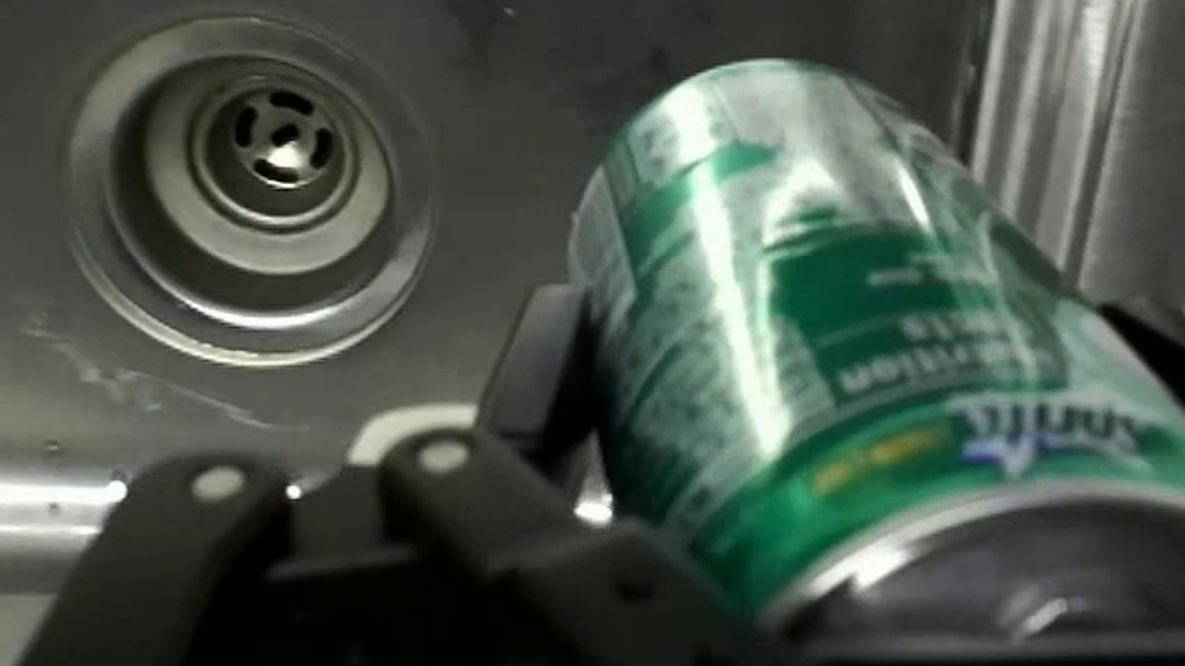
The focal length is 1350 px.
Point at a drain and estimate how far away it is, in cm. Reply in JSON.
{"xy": [251, 180], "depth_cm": 45.1}
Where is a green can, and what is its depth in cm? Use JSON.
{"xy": [918, 464], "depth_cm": 11.0}
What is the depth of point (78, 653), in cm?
9.4
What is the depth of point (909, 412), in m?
0.12
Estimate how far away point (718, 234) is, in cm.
14.7
